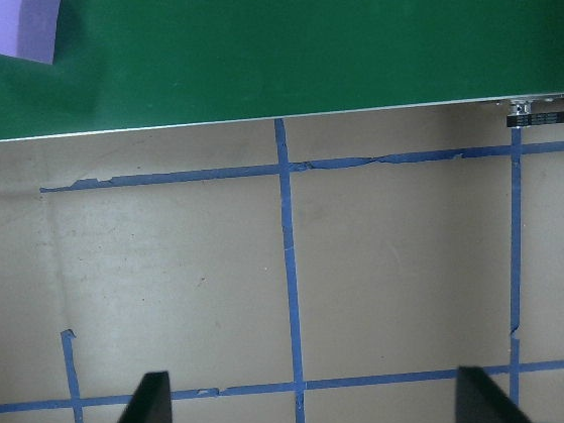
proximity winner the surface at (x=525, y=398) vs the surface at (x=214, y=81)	the surface at (x=214, y=81)
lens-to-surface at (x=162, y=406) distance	0.136 metres
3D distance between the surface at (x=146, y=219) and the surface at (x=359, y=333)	0.265 metres
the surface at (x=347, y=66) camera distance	0.398 metres
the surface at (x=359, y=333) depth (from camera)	0.522 metres
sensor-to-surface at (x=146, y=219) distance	0.496 metres
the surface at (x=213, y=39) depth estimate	0.393 metres
